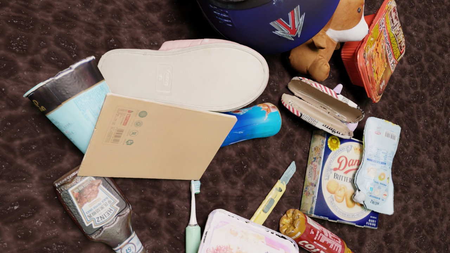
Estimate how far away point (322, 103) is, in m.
0.611
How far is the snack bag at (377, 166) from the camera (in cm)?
68.1
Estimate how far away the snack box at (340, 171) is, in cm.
69.5
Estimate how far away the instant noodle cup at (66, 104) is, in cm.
47.7
